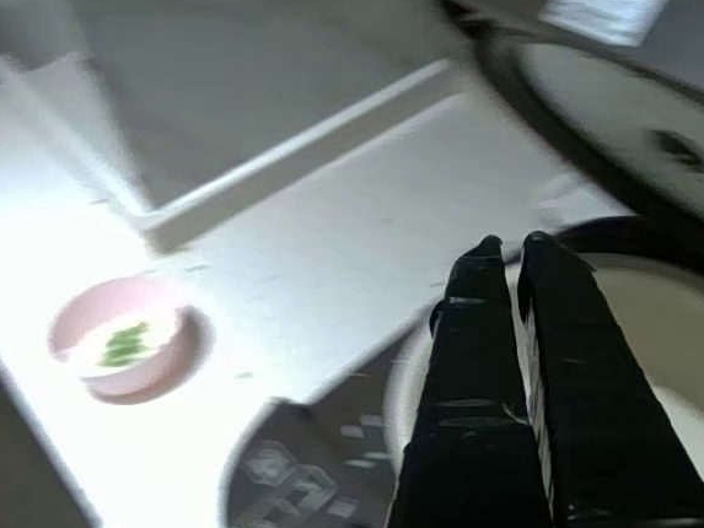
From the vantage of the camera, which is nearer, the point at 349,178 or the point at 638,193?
the point at 638,193

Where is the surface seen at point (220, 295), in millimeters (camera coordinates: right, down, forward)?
(-124, 33, 789)

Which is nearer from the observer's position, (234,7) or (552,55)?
(552,55)

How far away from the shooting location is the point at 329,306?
75.1cm

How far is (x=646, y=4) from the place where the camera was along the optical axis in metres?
0.254

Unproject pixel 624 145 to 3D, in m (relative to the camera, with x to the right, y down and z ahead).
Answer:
(0.142, -0.061, 0.396)

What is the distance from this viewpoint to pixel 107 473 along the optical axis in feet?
2.181

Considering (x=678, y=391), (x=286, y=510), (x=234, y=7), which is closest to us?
(x=286, y=510)

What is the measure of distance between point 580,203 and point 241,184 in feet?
1.164

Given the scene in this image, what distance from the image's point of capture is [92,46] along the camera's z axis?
2.336 ft

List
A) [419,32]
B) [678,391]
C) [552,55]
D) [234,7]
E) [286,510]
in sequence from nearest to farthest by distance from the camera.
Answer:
[552,55] < [286,510] < [678,391] < [234,7] < [419,32]

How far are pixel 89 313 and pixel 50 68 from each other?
10.11 inches

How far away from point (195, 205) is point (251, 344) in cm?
17.8

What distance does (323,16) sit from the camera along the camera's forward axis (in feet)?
2.714

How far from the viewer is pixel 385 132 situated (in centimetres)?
92.7

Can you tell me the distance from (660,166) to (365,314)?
1.278 ft

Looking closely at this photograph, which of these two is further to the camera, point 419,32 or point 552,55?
point 419,32

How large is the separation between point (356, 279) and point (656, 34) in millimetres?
538

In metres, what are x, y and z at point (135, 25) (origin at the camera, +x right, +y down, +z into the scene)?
(-0.183, -0.205, 0.722)

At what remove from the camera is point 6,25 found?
3.091 feet

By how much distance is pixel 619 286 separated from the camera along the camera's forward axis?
49.0 centimetres

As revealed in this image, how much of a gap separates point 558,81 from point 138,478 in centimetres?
47.5

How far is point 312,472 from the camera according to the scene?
1.309 feet
